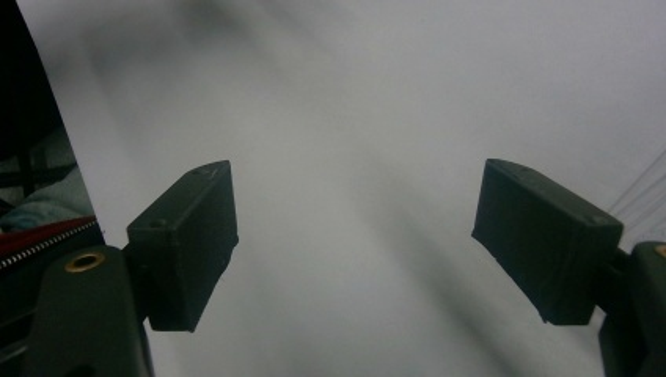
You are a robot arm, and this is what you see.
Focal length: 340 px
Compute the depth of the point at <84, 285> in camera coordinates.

Roughly 0.061 m.

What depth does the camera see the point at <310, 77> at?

Roughly 0.212 m.

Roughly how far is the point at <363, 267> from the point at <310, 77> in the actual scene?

Roughly 0.123 m.

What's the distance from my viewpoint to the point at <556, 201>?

Roughly 0.074 m.

